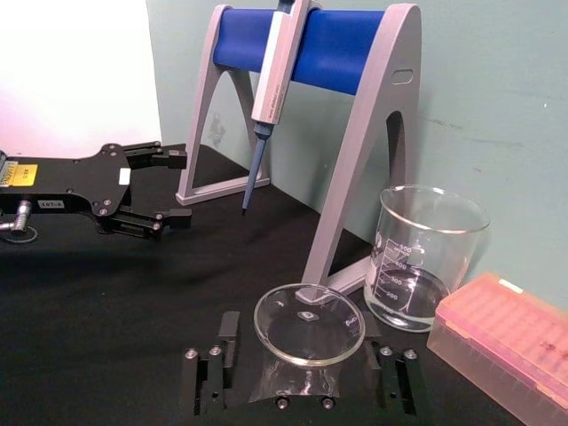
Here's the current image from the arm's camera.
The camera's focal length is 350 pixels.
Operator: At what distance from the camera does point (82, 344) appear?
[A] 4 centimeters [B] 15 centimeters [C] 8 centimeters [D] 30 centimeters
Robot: [D]
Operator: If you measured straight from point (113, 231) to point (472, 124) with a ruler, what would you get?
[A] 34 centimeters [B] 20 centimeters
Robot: [A]
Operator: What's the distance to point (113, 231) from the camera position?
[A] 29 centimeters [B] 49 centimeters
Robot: [A]
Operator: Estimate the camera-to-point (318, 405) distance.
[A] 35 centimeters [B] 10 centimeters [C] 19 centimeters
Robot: [B]
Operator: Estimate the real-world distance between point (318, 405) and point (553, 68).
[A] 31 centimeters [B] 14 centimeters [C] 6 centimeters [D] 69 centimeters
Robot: [A]
